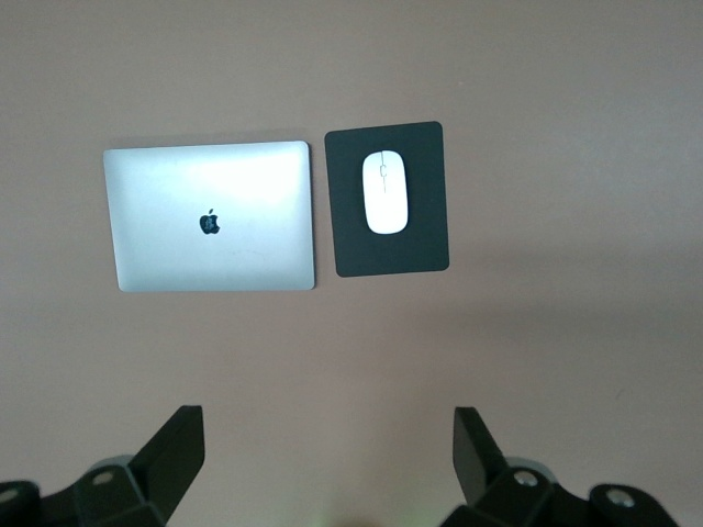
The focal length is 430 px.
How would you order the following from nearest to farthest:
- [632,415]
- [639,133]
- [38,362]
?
[639,133] < [632,415] < [38,362]

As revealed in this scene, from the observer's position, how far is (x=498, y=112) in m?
0.576

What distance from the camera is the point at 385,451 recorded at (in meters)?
0.670

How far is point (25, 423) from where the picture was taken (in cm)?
70.5

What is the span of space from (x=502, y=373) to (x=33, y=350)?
0.744 meters

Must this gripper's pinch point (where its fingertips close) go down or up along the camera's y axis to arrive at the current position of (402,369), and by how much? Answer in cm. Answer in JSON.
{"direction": "down", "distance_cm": 9.1}

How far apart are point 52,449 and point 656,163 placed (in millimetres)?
1031

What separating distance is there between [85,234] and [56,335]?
17.5 centimetres

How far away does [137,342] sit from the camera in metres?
0.669

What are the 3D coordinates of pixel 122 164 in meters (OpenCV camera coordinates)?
(-0.340, -0.153, 0.619)

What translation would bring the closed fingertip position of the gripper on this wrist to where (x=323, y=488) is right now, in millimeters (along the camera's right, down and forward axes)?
(-41, 295, 524)

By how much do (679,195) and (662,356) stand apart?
0.231 meters

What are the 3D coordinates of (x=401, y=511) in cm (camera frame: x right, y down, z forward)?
(7.5, 39.4, 68.6)

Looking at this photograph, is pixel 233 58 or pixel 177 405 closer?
pixel 233 58

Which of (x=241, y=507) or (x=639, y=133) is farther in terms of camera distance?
(x=241, y=507)

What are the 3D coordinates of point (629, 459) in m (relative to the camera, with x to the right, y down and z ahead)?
(0.420, 0.292, 0.644)

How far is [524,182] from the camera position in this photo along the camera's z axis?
1.933ft

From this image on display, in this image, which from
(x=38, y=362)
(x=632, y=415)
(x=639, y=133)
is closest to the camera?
(x=639, y=133)

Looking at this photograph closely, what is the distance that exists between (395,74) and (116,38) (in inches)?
15.61

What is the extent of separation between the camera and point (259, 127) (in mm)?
601

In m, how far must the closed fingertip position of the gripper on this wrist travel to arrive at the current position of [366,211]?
0.456

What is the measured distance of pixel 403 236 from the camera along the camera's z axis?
24.08 inches

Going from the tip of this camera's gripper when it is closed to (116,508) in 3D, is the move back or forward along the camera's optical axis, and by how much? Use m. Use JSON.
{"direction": "back", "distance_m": 0.073}

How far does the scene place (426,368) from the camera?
643mm

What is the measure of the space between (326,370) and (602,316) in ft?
1.356

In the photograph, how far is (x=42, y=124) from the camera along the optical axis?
0.622 meters
